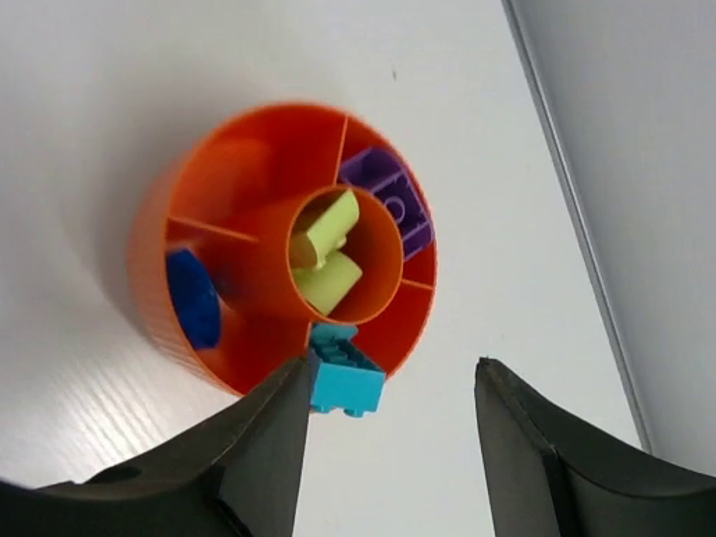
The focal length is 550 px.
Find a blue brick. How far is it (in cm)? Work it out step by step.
Pixel: (195, 298)
Edges: (178, 249), (211, 346)
Apparent size = sqrt((211 - 178)^2 + (346 - 249)^2) = 102 px
Physical size: about 5.2 cm
Depth = focal length * physical size / apparent size = 550 * 5.2 / 102 = 28.0 cm
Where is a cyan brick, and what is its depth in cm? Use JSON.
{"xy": [344, 379], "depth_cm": 23.9}
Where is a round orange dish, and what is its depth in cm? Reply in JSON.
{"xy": [156, 315], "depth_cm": 24.3}
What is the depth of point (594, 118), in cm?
53.9
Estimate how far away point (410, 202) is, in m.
0.29
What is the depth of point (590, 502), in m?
0.06
